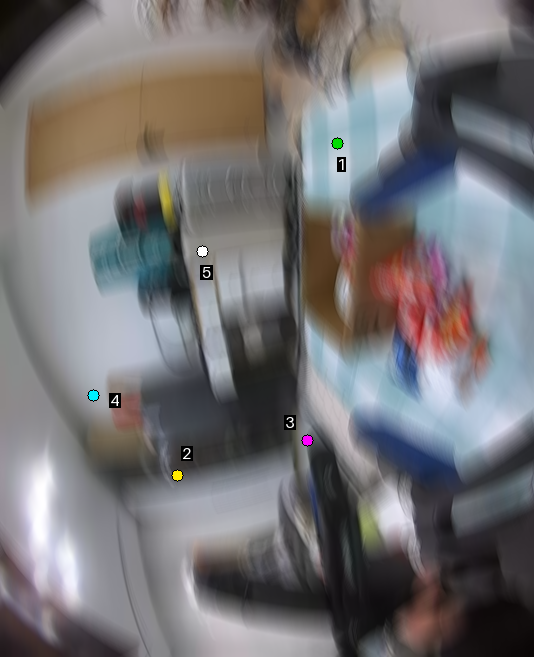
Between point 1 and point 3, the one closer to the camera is point 1.
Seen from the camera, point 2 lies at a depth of 2.27 m.
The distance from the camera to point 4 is 2.04 m.
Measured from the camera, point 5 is 1.54 m away.
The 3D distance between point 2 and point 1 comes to 3.14 m.
